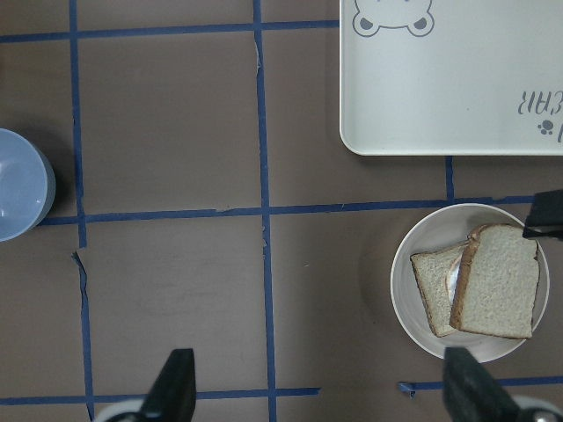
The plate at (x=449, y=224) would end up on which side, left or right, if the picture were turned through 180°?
Left.
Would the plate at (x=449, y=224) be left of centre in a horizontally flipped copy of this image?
Yes.
